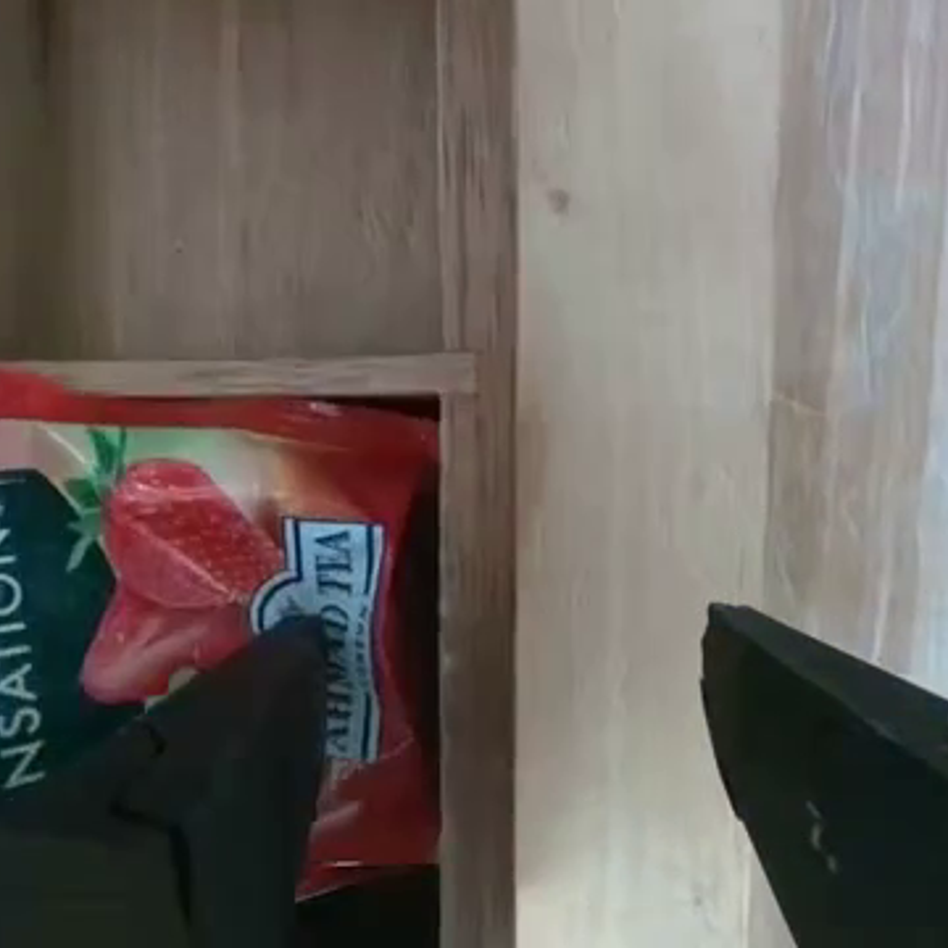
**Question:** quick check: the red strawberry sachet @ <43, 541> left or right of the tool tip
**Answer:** left

